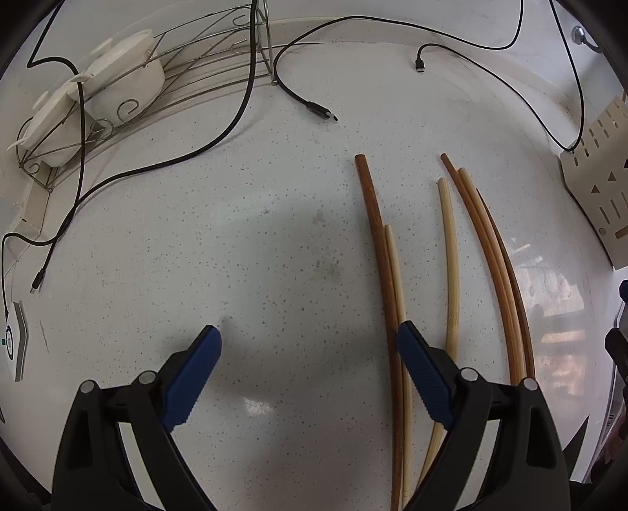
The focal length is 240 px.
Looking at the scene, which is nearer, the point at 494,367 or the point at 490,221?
the point at 494,367

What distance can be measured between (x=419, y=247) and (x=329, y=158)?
0.08 meters

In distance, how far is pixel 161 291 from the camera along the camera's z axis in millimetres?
127

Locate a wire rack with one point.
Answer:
(188, 67)

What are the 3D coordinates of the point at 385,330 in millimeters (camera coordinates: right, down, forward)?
(41, 36, 123)

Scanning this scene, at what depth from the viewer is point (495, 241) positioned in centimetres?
13.2

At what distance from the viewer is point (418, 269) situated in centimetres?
13.1

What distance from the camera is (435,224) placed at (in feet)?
0.46

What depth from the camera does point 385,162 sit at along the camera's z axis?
0.495ft

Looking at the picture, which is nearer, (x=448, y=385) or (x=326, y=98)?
(x=448, y=385)

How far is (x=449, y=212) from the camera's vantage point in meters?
0.14

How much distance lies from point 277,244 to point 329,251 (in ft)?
0.10

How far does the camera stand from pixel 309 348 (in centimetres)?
12.0

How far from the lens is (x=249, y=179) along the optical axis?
0.15 m

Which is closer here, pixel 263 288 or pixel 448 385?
pixel 448 385

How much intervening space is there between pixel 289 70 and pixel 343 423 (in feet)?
0.95

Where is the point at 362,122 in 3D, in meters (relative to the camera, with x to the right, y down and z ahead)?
(0.040, -0.109, 0.161)
